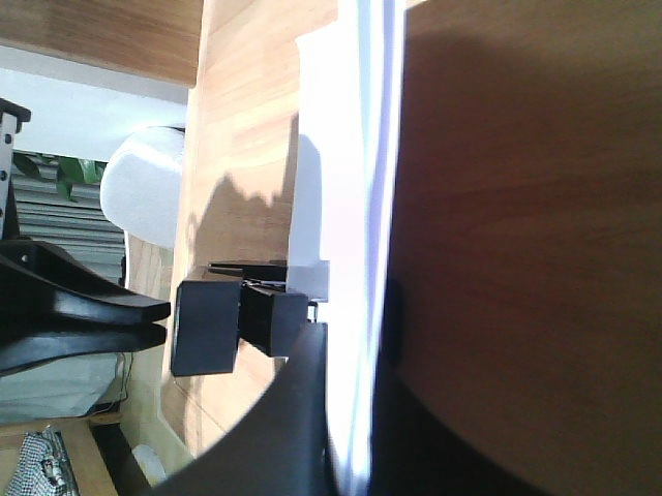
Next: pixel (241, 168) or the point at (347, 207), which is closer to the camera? The point at (347, 207).
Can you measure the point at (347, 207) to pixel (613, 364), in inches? 3.7 inches.
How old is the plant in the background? I can't tell the plant's age from a photo.
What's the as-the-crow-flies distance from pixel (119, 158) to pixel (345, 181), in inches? 25.8 inches.
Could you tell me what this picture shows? It's a tilted close-up of a wooden surface with a blurry white strip running down the middle, black gripper-like parts near it, and a room with a green plant in the background.
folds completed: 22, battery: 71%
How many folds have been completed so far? 22 folds have been completed.
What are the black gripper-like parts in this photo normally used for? They're normally used for grasping and holding objects.
